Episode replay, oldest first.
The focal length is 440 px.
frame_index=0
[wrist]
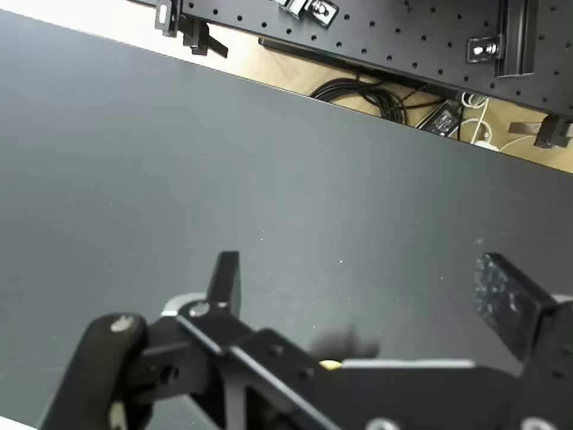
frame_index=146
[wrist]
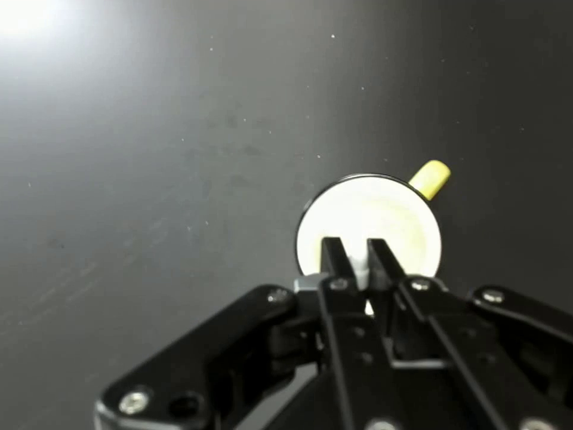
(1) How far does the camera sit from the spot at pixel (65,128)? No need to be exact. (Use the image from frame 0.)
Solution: 64 cm
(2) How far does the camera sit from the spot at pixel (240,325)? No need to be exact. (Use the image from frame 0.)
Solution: 11 cm
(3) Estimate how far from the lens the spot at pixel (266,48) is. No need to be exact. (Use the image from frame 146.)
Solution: 42 cm
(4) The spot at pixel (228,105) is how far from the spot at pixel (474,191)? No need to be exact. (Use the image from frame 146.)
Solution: 23 cm
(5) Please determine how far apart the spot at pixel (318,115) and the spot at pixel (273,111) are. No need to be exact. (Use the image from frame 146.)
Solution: 4 cm
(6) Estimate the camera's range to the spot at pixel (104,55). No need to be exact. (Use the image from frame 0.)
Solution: 61 cm
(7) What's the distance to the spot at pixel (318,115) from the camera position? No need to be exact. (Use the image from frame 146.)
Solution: 40 cm
